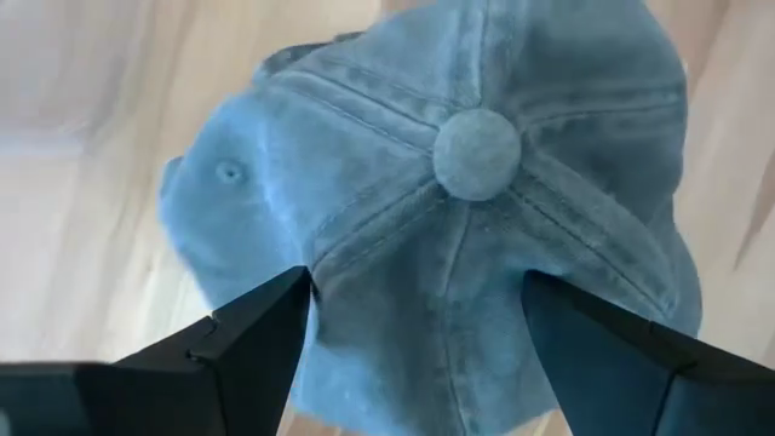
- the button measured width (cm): 2
